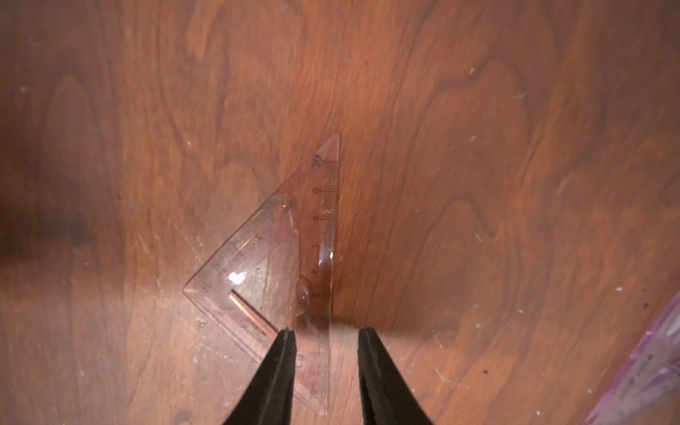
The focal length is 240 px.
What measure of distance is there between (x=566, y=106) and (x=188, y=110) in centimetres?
13.2

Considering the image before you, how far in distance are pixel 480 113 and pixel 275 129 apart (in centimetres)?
7.3

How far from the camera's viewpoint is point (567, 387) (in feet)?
0.356

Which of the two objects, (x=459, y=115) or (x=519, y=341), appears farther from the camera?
(x=519, y=341)

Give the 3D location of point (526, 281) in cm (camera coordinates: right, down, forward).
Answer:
(8.0, 2.7, 9.7)

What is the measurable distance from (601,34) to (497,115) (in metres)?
0.038

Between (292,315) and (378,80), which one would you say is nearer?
(378,80)

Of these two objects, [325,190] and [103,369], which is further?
[103,369]

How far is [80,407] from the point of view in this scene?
11.6 cm

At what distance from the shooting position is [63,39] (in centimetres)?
8.0

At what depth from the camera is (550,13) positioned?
0.250 feet

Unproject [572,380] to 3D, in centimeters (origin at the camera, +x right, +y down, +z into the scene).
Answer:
(11.0, 7.2, 10.8)

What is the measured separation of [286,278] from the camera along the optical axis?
9.9 cm

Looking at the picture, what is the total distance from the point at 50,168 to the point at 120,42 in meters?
0.053

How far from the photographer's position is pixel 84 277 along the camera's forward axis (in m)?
0.100

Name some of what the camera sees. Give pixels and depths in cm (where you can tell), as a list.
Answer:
- clear set square (328, 220)
- table (479, 147): 8.6 cm

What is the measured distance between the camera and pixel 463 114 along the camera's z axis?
3.29 inches

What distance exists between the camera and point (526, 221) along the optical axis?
9.2 cm
